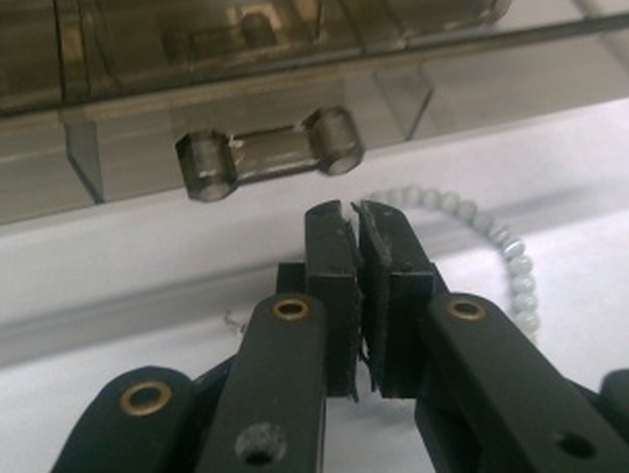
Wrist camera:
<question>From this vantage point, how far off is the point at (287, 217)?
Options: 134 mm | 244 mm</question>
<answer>134 mm</answer>
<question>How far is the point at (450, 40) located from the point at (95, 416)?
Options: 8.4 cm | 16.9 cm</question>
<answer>8.4 cm</answer>
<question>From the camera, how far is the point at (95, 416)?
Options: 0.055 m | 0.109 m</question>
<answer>0.055 m</answer>
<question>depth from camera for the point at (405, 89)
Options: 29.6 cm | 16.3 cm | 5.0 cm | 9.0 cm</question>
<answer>9.0 cm</answer>
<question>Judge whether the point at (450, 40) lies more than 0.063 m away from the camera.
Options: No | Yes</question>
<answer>Yes</answer>
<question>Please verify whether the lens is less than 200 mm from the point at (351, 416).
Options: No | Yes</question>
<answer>Yes</answer>
